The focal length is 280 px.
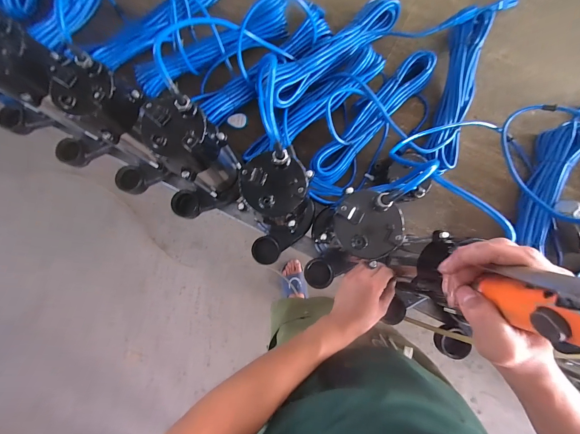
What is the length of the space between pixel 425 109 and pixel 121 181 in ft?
2.170

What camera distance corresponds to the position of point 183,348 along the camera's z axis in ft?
4.308

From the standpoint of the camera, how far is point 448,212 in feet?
1.861

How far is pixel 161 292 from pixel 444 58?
140.6cm

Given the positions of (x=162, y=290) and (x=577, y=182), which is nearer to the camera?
(x=577, y=182)

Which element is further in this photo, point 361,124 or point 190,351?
point 190,351

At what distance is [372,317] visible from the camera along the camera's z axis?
0.425 meters

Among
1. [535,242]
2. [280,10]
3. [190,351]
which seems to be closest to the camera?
[535,242]

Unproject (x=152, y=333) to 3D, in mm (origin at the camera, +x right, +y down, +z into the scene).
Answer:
(-635, 539, 1290)

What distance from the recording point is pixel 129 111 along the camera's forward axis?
16.74 inches

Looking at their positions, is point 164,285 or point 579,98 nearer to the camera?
point 579,98

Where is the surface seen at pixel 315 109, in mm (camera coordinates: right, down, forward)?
(50, -216, 561)

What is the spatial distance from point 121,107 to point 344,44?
17.56 inches

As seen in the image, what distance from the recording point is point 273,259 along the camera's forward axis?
533 millimetres

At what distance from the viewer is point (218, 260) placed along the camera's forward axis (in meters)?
1.393

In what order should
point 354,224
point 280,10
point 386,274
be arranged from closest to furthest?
point 354,224, point 386,274, point 280,10

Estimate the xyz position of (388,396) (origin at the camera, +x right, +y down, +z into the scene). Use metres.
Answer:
(0.112, 0.204, 0.316)

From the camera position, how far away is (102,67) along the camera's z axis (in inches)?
15.06

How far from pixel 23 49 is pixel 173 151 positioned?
0.882 feet

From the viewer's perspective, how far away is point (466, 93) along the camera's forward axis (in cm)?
55.3

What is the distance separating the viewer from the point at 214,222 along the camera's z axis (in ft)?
4.539

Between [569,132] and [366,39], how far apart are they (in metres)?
0.437

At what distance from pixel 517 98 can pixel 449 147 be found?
20.2 cm
